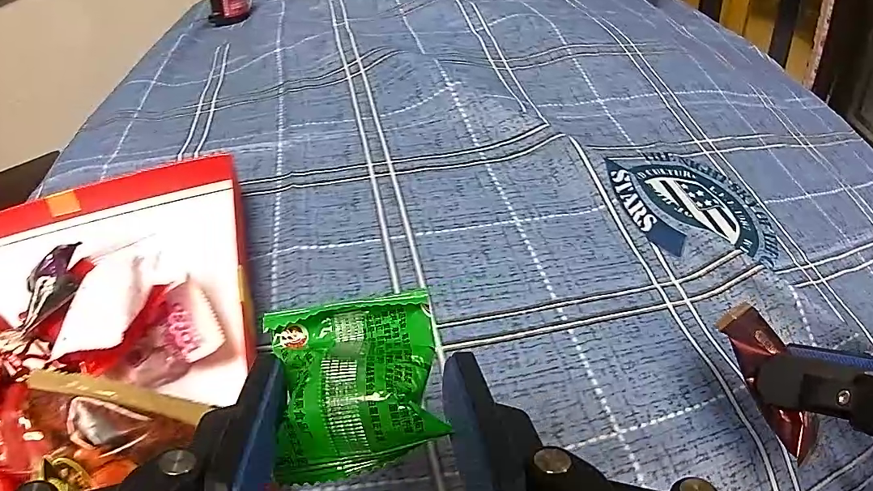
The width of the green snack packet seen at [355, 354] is 3.2cm.
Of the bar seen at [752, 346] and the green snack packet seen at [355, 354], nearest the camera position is the green snack packet.
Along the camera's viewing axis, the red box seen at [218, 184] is 33.6cm out.
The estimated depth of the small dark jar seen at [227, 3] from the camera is 67.0cm.
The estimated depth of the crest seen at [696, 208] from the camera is 30.8cm.
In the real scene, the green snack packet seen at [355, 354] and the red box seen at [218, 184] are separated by 25.0cm, point to point.
